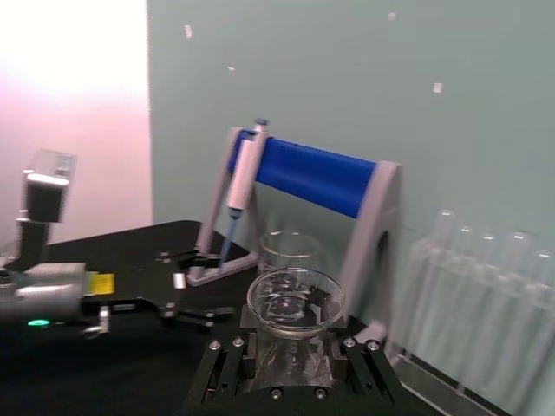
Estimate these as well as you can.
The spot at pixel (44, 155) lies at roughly 24.3 centimetres from the camera.
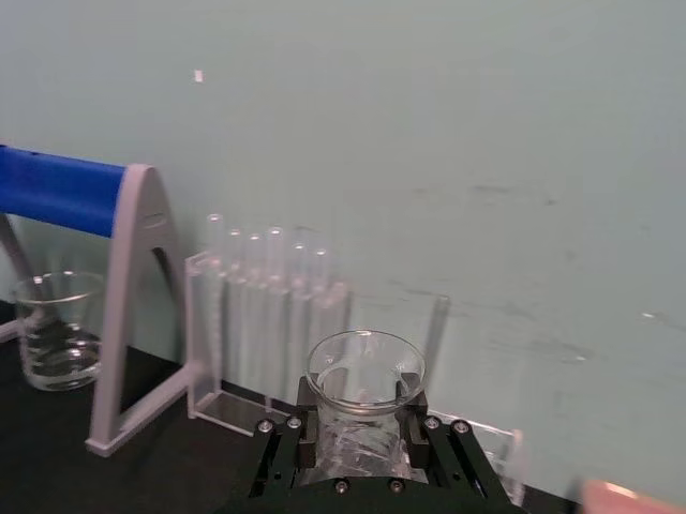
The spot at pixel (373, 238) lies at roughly 41.1 centimetres from the camera.
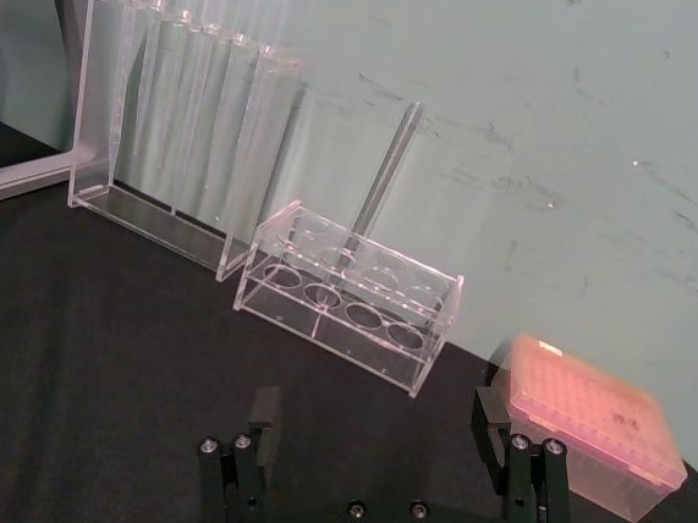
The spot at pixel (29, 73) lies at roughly 47.0 centimetres from the camera.
